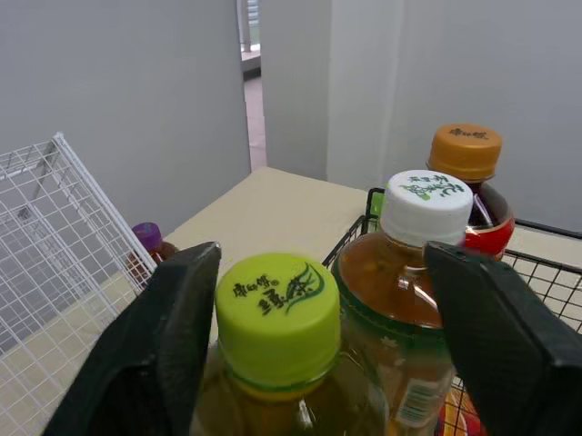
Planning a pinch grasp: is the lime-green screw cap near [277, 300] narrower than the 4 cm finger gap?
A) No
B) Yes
B) Yes
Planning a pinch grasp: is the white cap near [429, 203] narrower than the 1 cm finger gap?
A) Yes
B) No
B) No
